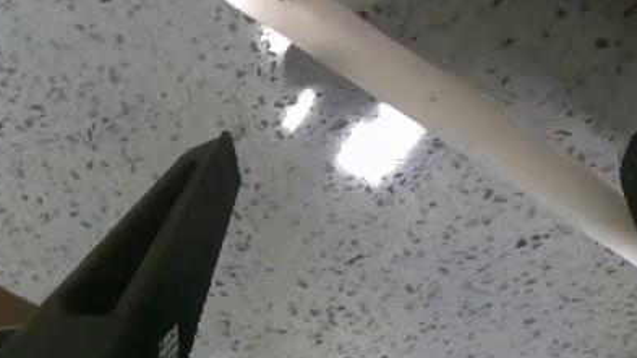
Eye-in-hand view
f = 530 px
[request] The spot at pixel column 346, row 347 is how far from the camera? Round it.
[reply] The spot at pixel column 346, row 347 sits about 20 cm away.
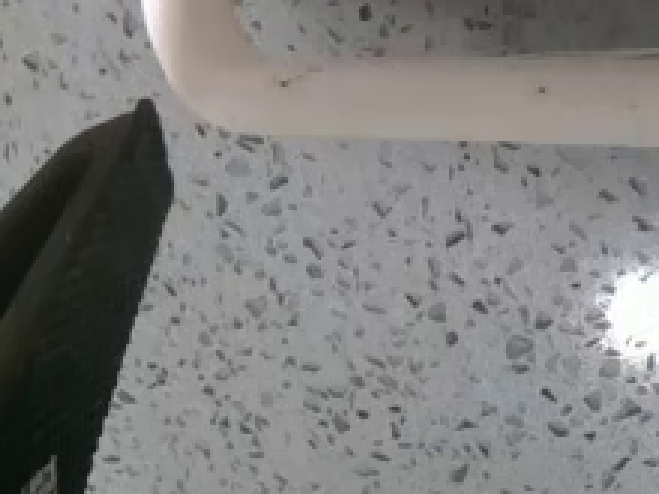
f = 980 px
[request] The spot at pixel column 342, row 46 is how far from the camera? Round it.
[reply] The spot at pixel column 342, row 46 sits about 17 cm away.
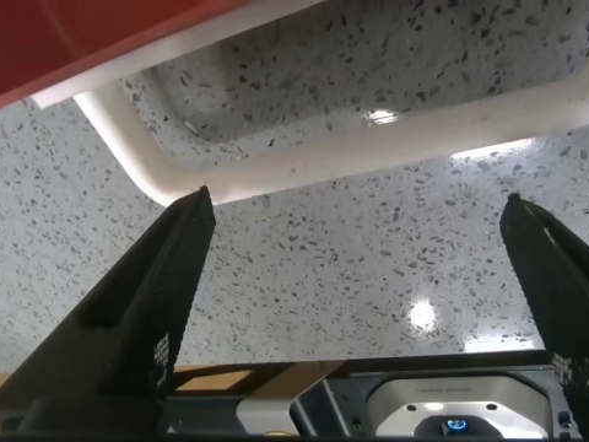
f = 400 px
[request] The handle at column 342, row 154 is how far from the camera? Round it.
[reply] The handle at column 342, row 154 sits about 12 cm away.
